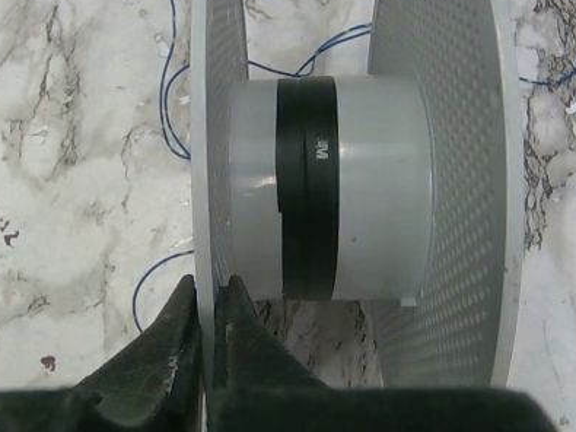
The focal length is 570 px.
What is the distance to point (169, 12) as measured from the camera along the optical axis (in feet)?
1.228

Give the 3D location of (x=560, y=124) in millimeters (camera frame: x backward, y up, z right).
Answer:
(-327, 50, 150)

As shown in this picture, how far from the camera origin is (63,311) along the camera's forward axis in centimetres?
30.9

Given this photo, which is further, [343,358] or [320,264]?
[343,358]

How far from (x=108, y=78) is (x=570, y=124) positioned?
276 millimetres

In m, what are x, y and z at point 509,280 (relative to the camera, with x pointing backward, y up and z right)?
(-0.126, -0.014, 0.047)

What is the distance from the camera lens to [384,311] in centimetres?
22.7

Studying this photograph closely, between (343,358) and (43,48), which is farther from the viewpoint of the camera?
(43,48)

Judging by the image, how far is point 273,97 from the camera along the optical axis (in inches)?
7.15

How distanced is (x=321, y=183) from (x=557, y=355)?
0.183 meters

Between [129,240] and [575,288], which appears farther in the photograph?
[129,240]

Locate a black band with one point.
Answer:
(302, 190)

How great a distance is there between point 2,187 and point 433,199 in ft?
0.903

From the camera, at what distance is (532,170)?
31.9 centimetres

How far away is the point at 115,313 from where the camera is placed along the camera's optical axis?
1.009ft

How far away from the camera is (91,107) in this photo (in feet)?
1.161

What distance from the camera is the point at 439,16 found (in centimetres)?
16.0

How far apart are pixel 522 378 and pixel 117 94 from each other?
0.280 metres
